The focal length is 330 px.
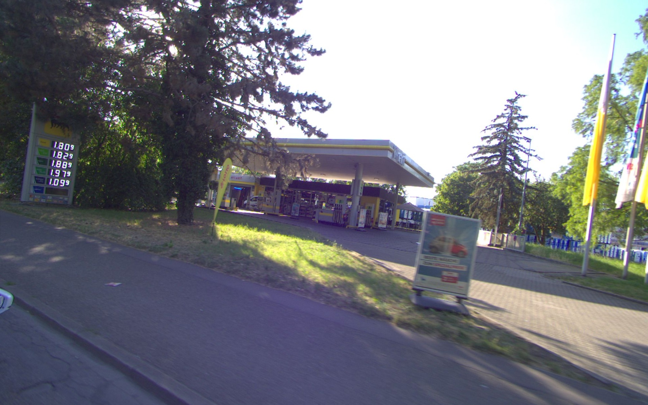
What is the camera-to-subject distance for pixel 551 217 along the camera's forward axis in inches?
1083

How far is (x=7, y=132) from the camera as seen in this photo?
16.6m

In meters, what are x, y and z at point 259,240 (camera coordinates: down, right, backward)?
(0.94, -2.22, -11.18)

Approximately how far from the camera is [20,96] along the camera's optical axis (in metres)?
11.8

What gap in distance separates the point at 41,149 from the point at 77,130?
157cm

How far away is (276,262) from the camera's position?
752 cm

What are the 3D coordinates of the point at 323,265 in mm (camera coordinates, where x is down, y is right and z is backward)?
(1265, -40, -8106)

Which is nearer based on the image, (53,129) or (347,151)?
(53,129)

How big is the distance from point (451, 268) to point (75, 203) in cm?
1883

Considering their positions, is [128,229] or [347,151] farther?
[347,151]

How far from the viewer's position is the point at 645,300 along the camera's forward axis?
9.04 metres

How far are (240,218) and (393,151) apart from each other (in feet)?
32.8

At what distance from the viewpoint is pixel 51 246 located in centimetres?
697

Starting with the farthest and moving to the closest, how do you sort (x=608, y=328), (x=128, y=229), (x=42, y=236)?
(x=128, y=229)
(x=42, y=236)
(x=608, y=328)

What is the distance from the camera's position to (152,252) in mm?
7509

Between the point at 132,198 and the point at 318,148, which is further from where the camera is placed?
the point at 318,148

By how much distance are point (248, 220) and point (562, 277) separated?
47.2ft

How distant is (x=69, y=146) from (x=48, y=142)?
2.49 feet

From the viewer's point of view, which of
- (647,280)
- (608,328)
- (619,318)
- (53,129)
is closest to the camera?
(608,328)

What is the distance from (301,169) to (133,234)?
21.7 feet

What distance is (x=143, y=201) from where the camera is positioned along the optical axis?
54.7 ft

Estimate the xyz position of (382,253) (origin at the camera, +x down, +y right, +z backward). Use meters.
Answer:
(1.56, 2.19, -12.67)

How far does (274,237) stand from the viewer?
12.7 metres
